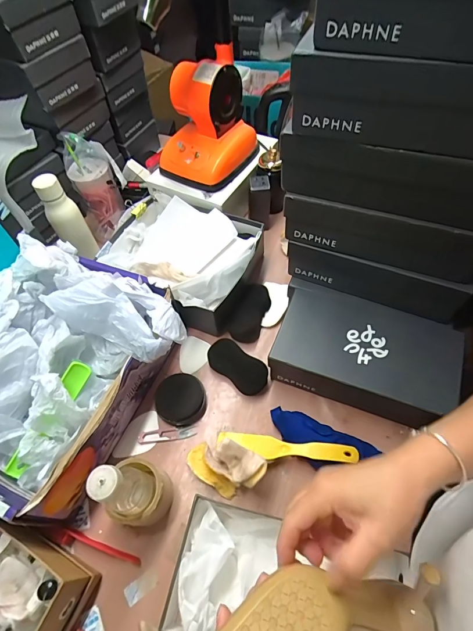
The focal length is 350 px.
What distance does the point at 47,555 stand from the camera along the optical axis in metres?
0.464

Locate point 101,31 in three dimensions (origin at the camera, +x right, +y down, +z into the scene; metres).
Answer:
(-0.292, -0.615, 0.749)

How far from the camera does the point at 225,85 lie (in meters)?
0.749

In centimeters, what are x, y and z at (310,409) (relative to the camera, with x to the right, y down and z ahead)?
(13.5, 17.0, 62.9)

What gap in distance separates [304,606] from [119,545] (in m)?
0.388

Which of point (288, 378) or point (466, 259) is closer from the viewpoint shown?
point (466, 259)

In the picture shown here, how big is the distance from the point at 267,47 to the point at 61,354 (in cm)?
110.8

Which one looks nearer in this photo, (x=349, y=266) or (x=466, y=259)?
(x=466, y=259)

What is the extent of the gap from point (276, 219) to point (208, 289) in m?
0.289

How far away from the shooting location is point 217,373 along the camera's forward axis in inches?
27.12

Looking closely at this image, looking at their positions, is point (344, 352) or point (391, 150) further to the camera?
point (344, 352)

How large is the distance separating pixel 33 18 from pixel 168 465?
0.839 m

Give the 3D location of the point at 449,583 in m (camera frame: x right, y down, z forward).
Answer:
(0.189, 0.238, 0.307)

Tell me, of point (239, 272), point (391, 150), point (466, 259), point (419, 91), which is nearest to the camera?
point (419, 91)

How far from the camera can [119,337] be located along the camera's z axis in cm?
54.4

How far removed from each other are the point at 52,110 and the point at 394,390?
2.833ft

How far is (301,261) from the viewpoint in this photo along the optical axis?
0.638 meters

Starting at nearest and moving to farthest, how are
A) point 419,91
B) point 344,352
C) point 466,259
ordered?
point 419,91 < point 466,259 < point 344,352

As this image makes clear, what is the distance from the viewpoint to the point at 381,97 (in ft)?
1.273

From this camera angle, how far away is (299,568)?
0.933 ft

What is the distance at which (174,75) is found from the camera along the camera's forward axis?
0.733 meters

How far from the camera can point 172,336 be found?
548mm

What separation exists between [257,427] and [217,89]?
2.284 ft
